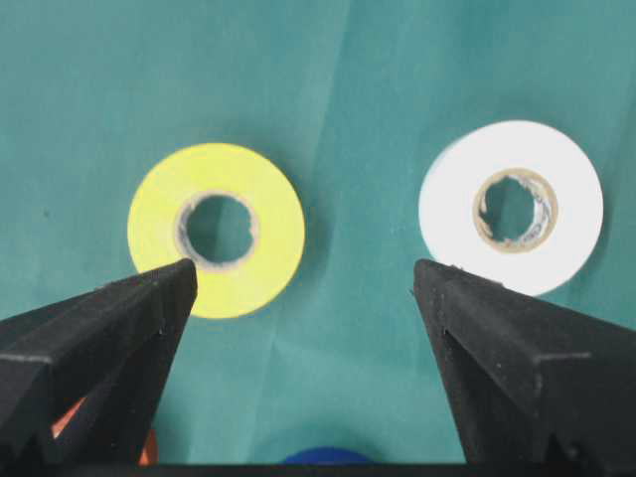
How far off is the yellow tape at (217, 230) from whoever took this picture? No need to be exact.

approx. 29cm

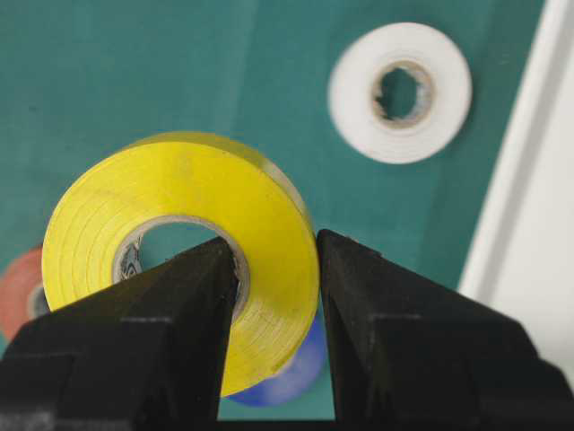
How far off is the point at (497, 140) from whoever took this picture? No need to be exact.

approx. 35cm

